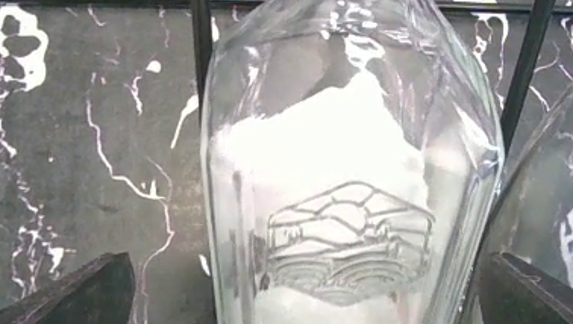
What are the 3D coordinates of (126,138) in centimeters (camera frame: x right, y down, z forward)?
(-7.4, -1.1, 30.8)

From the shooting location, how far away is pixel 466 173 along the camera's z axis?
5.49 inches

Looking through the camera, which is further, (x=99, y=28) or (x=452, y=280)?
(x=99, y=28)

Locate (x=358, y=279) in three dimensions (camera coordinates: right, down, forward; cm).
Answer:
(1.7, 2.8, 15.5)

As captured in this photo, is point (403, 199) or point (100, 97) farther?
point (100, 97)

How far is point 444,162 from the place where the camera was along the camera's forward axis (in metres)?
0.14

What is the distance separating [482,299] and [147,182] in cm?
19.5

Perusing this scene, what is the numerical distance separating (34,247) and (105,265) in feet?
0.62

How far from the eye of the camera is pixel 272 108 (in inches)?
5.73

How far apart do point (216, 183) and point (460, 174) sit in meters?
0.06

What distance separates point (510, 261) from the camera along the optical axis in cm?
13.0

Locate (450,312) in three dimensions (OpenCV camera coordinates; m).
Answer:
(0.043, 0.039, 0.168)

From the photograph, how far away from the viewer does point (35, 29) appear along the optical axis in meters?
0.31

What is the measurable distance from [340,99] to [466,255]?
0.05 m

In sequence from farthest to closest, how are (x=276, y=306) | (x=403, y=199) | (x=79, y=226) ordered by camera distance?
(x=79, y=226) → (x=276, y=306) → (x=403, y=199)

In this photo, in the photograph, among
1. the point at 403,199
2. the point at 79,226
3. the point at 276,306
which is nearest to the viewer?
the point at 403,199

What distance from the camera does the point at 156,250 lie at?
303mm

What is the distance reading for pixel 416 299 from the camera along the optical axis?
0.16 metres

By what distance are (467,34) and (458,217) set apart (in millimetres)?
193

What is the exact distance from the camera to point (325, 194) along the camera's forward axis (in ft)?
0.47

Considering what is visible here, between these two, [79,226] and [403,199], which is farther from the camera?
[79,226]

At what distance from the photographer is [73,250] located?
0.30 m

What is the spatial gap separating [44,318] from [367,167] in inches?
2.77
